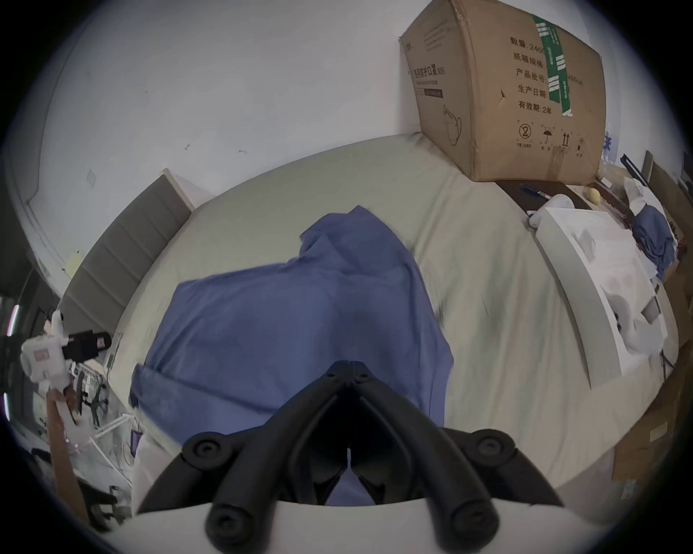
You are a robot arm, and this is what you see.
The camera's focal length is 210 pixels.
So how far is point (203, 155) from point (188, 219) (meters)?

I'd say 0.410 m.

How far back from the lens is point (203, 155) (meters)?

I'd say 0.892 m.

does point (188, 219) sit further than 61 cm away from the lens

yes

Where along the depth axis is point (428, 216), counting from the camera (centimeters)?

I'd estimate 36.7 cm.

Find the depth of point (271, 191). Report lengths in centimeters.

Close to 71.4 cm.

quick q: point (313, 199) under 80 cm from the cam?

yes

